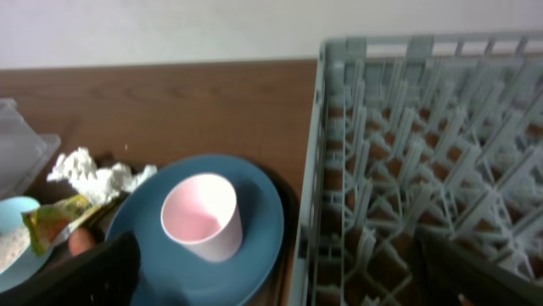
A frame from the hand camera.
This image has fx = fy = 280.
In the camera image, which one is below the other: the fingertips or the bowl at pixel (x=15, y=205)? the fingertips
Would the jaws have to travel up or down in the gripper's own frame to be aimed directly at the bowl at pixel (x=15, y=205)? down
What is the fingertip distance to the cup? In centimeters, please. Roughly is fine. 24
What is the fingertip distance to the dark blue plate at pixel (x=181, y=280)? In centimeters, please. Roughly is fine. 26
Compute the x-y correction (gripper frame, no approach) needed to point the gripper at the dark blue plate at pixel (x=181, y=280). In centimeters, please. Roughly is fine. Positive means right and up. -10, -19
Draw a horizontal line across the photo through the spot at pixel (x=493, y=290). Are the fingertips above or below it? above
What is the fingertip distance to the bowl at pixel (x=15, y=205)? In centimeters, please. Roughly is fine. 43
